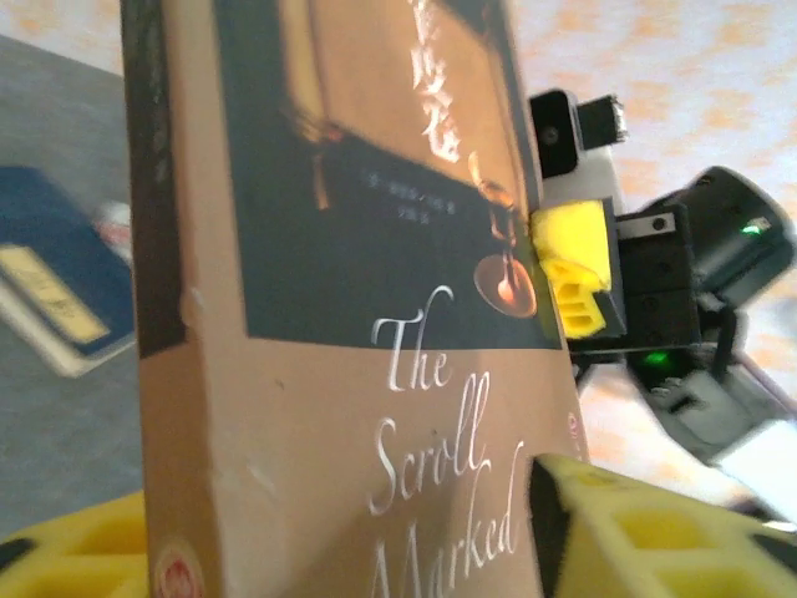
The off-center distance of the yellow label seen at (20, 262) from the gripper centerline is 12 in left.
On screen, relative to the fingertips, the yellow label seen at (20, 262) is higher.
